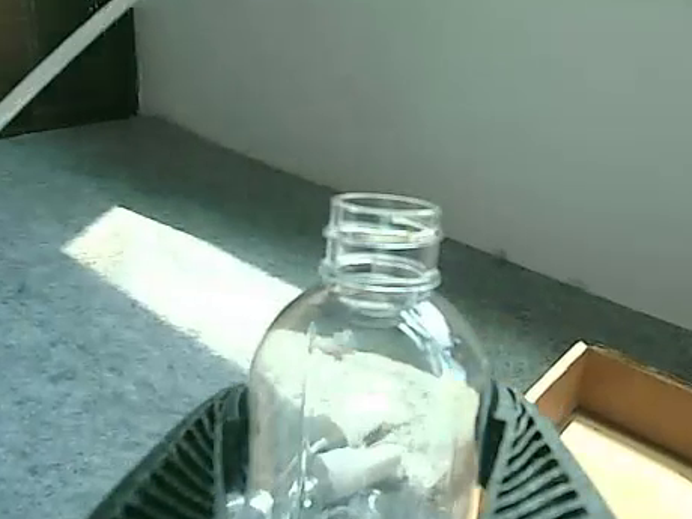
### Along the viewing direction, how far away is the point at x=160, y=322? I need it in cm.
41.7

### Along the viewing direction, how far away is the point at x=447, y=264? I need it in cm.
51.4

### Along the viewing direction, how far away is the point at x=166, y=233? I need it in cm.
52.3

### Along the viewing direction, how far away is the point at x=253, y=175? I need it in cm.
64.1

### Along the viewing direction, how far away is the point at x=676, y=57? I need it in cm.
40.7

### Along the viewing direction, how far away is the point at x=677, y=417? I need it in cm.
33.4

